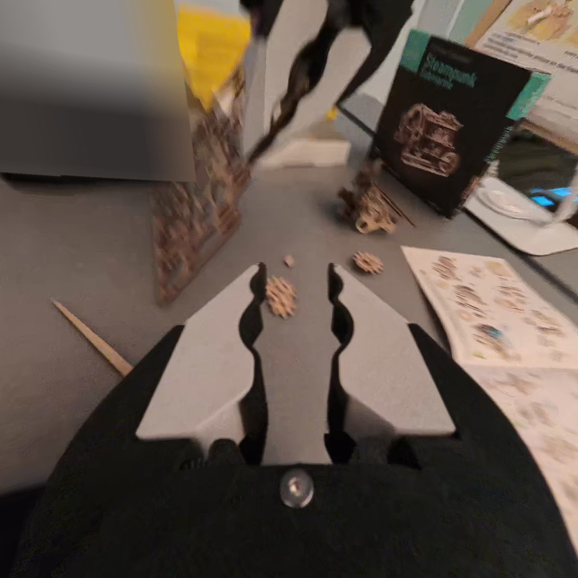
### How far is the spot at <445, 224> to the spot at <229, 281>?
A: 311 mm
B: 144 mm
A: 311 mm

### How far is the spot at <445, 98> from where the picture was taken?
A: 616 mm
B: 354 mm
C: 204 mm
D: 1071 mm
B: 354 mm

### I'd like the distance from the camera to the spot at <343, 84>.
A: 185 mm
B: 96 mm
A: 185 mm

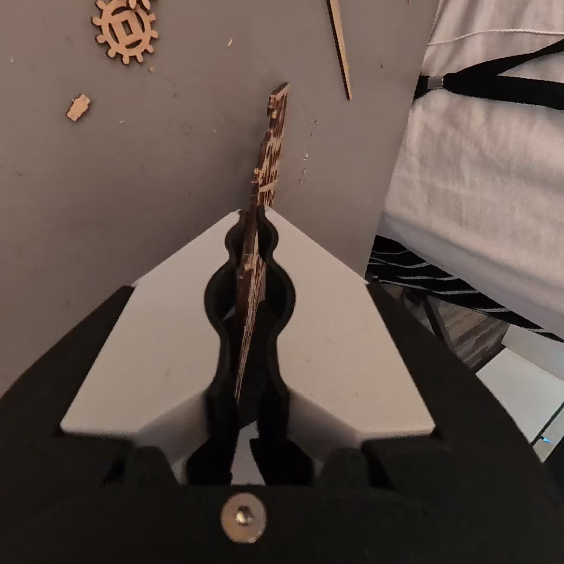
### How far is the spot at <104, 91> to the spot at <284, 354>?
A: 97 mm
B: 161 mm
B: 161 mm

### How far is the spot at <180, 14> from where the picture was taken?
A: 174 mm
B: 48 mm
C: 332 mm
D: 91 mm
A: 174 mm

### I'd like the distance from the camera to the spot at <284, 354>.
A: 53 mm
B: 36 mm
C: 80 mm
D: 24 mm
C: 80 mm

